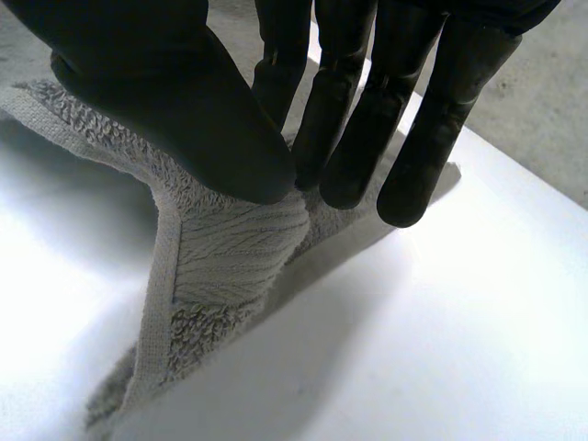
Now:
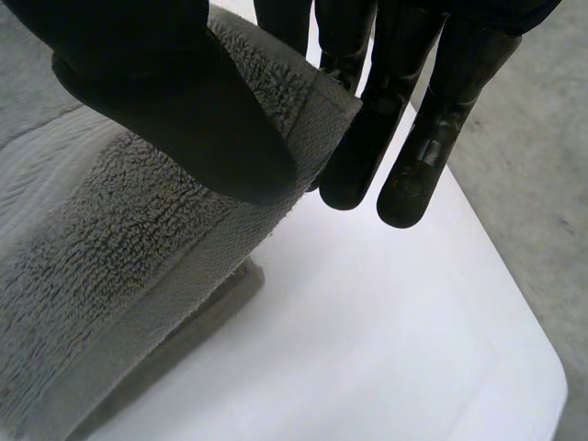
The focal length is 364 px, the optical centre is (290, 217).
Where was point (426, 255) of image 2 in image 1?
[525, 233]
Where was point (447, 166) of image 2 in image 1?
[488, 143]
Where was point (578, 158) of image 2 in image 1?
out of view
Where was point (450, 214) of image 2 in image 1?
[521, 185]
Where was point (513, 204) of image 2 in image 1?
[583, 152]
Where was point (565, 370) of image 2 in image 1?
out of view
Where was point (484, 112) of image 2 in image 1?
[507, 71]
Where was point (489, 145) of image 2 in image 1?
[527, 102]
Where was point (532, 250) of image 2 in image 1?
out of view
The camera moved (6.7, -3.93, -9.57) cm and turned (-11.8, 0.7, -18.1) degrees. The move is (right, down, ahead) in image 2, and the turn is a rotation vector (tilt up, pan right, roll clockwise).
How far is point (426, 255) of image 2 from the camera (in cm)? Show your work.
Match in image 1: (525, 233)
Lens distortion: small
Corrected for the turn = (525, 233) rotated by (11.8, -0.7, 18.1) degrees = (512, 230)
Parallax in x = 512 - 426 = 86 px
Pixels from centre = 512 - 290 = 222 px
Depth = (focal length * move right - pixels from centre * move ahead) / parallax = (364 * 6.7 - 222 * (-9.57)) / 86 = (2438.8 - (-2124.54)) / 86 = 4563.34 / 86 = 53.1 cm
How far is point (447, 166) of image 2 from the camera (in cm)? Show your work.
Match in image 1: (488, 143)
Lens distortion: small
Corrected for the turn = (488, 143) rotated by (11.8, -0.7, 18.1) degrees = (517, 132)
Parallax in x = 517 - 447 = 70 px
Pixels from centre = 517 - 290 = 227 px
Depth = (focal length * move right - pixels from centre * move ahead) / parallax = (364 * 6.7 - 227 * (-9.57)) / 70 = (2438.8 - (-2172.39)) / 70 = 4611.19 / 70 = 65.9 cm
